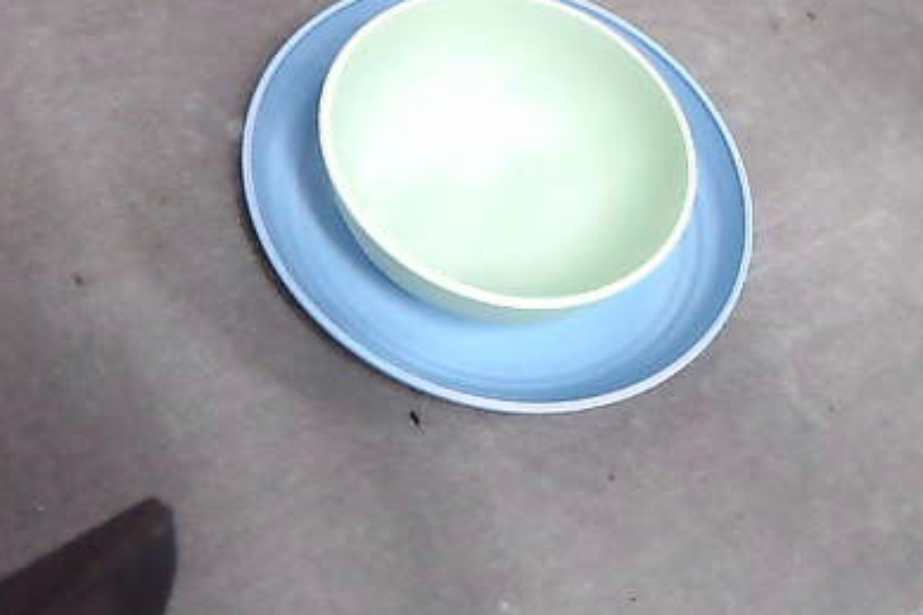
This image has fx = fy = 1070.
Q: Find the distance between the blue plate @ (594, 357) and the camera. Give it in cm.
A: 41cm
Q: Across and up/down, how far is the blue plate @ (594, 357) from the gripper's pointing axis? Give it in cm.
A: 1cm to the right / 10cm down
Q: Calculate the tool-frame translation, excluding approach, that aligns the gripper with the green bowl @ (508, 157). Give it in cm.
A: 3cm to the left / 4cm down
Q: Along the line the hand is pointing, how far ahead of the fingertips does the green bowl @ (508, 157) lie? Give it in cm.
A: 32cm
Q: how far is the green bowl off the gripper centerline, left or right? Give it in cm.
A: 3cm to the left
